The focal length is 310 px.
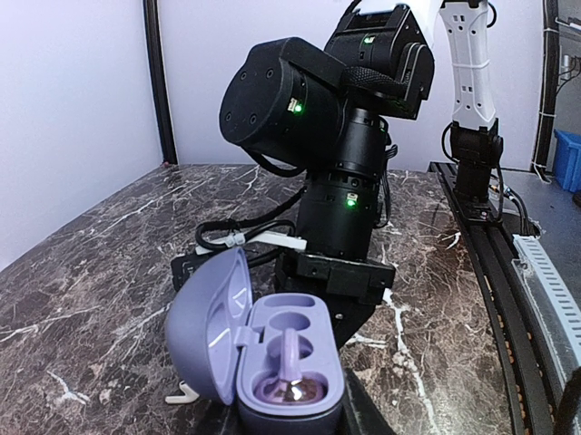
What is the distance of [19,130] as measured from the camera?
0.420m

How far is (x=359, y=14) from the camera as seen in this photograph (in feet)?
0.693

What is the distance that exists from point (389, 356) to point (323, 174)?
0.546 feet

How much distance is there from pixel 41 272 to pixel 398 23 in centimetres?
54.4

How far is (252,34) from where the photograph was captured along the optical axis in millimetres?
669

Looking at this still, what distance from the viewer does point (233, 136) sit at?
0.169 meters

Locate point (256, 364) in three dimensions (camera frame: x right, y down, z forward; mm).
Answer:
(-7, 37, 73)

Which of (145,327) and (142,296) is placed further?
(142,296)

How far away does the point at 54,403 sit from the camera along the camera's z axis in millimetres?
193

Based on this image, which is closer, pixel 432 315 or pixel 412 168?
pixel 432 315

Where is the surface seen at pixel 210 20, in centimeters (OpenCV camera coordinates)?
(-18.8, -51.3, 67.8)

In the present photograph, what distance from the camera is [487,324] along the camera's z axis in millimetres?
250

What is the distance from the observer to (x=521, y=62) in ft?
1.652

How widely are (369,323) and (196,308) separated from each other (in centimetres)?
24.5

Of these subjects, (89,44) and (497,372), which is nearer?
(497,372)

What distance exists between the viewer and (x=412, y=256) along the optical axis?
368 millimetres

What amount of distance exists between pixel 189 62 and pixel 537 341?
910 mm
